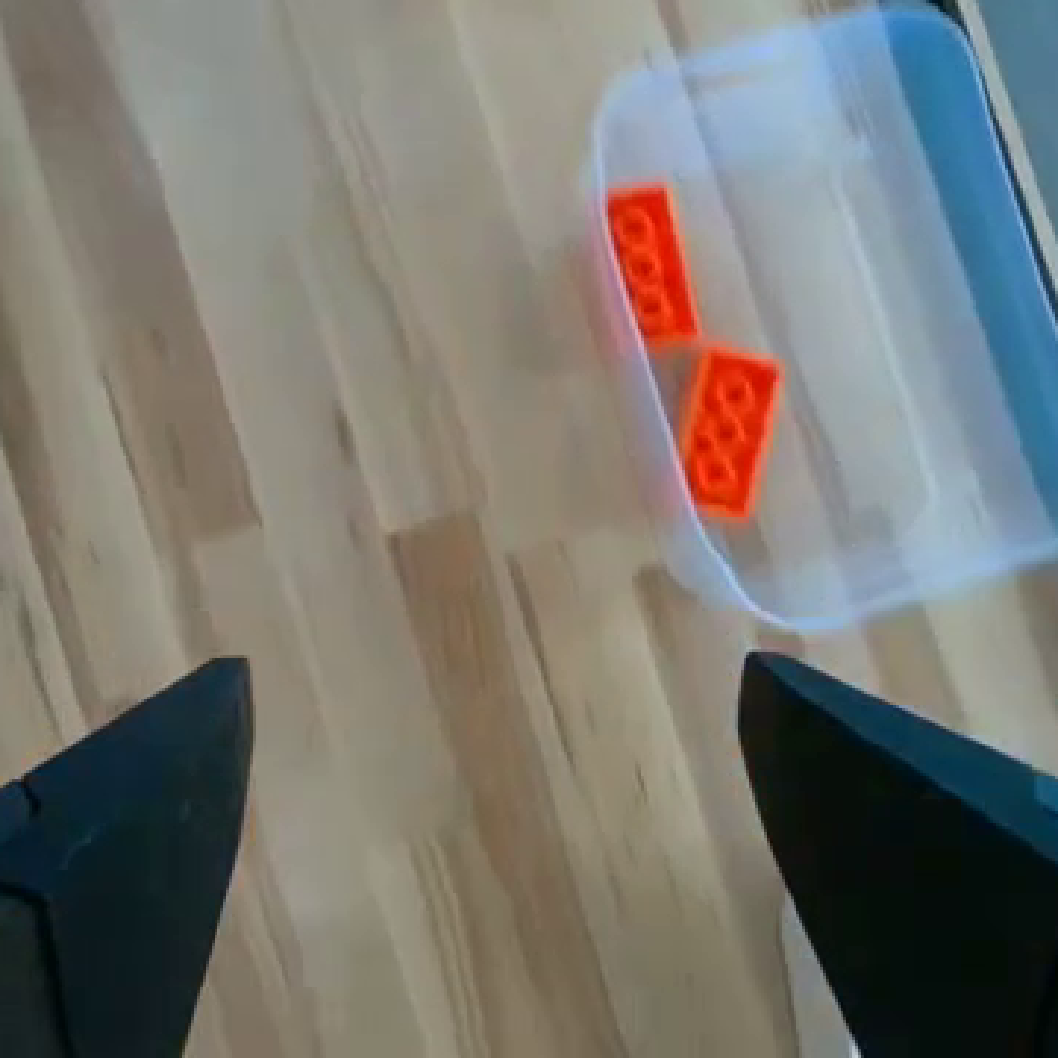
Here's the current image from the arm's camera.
1. What's the range from the camera to the orange block at (733, 398)? Tell me briefly.
15.4 inches.
2. how long is the orange block at (733, 398) actually, not in the image
Tell me briefly.
2.8 inches or so.
3. What's the orange block at (733, 398)'s width? Tell me briefly.
About 1.4 inches, judging by the image.
